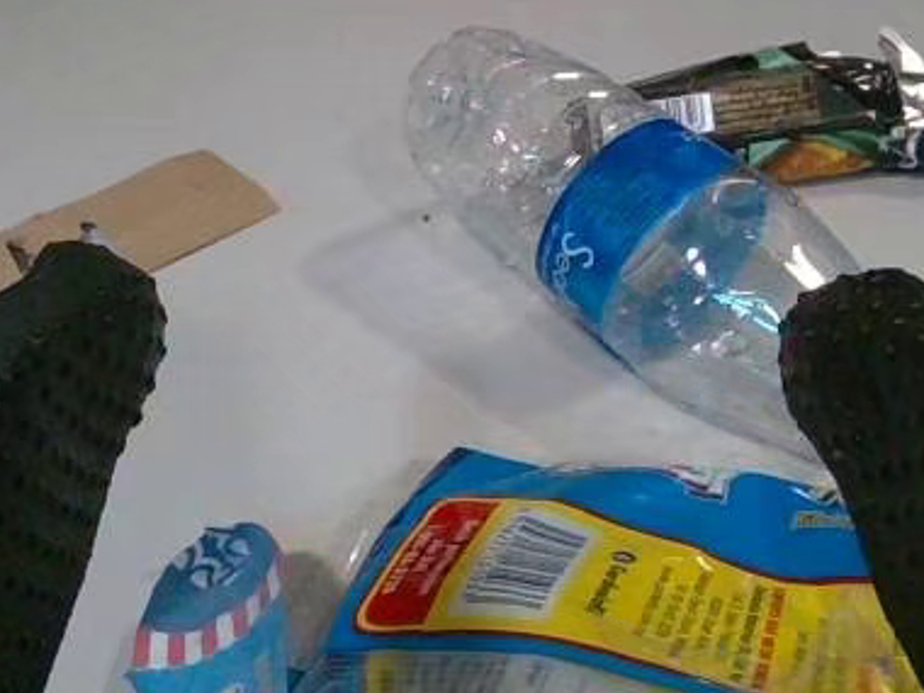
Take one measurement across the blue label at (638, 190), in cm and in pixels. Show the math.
Actual span: about 4.5 cm
Endpoints: (555, 290), (688, 132)
Apparent span = sqrt((688 - 555)^2 + (290 - 132)^2) = 207 px
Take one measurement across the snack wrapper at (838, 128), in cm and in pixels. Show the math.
Actual span: about 3.4 cm
Endpoints: (833, 53), (842, 174)
Apparent span = sqrt((842 - 833)^2 + (174 - 53)^2) = 121 px
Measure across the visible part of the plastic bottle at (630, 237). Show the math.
Actual span: about 4.7 cm
Endpoints: (578, 318), (697, 134)
Apparent span = sqrt((697 - 578)^2 + (318 - 134)^2) = 219 px
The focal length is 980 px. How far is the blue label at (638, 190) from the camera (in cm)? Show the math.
Depth = focal length * actual span / apparent span = 980 * 4.5 / 207 = 21.3 cm
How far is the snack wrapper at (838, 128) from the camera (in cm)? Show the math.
Depth = focal length * actual span / apparent span = 980 * 3.4 / 121 = 27.5 cm
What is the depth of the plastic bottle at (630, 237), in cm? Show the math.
Depth = focal length * actual span / apparent span = 980 * 4.7 / 219 = 21.0 cm
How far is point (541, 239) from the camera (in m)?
0.218
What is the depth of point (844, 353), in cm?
9.3
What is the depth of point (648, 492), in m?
0.167
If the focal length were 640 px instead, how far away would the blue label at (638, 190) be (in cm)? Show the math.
Depth = focal length * actual span / apparent span = 640 * 4.5 / 207 = 13.9 cm
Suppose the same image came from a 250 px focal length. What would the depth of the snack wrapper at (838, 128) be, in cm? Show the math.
Depth = focal length * actual span / apparent span = 250 * 3.4 / 121 = 7.0 cm
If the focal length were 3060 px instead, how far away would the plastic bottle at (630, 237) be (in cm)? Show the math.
Depth = focal length * actual span / apparent span = 3060 * 4.7 / 219 = 65.7 cm
